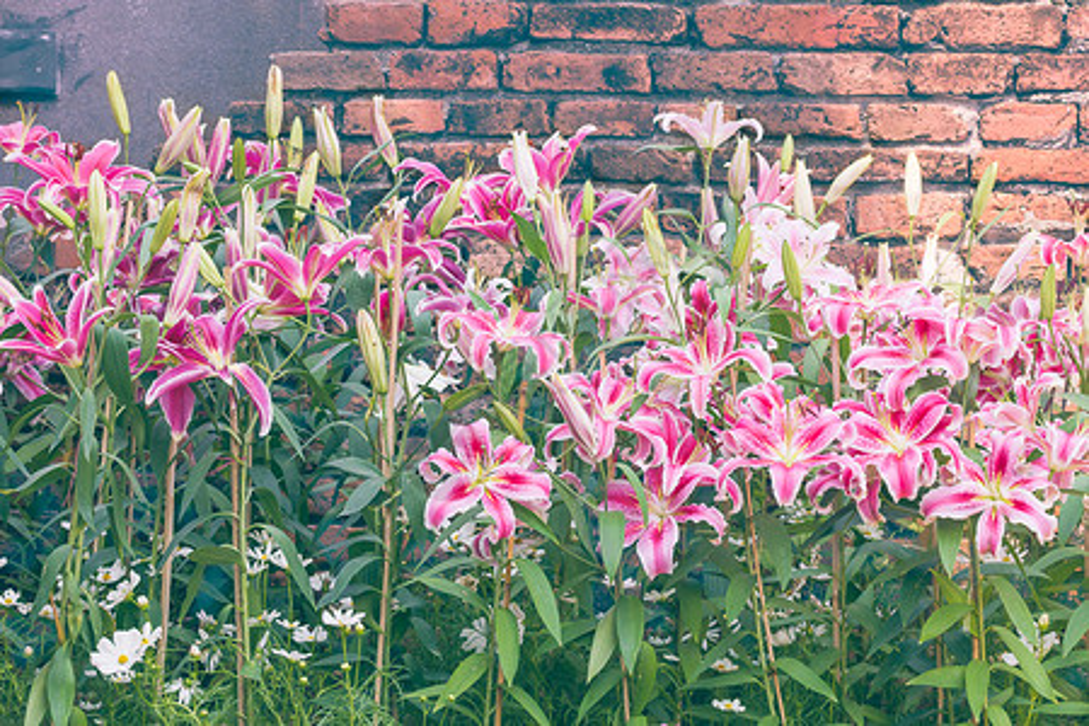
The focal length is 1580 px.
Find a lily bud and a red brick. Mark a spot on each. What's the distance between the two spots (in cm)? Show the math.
Lily bud: pixel (371, 352), depth ≈ 186.8 cm
Red brick: pixel (577, 71), depth ≈ 270.1 cm
Gap in the image plane ≈ 55.2 cm
Depth gap = 270.1 - 186.8 = 83.3 cm
Distance = √(gap in the image plane² + depth gap²) = √(55.2² + 83.3²) = 99.9 cm
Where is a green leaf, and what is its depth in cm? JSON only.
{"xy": [540, 596], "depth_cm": 183.6}
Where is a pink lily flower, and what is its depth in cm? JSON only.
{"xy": [998, 494], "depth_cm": 180.7}
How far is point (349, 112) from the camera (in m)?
2.701
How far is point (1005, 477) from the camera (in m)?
1.805
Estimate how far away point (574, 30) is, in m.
2.704
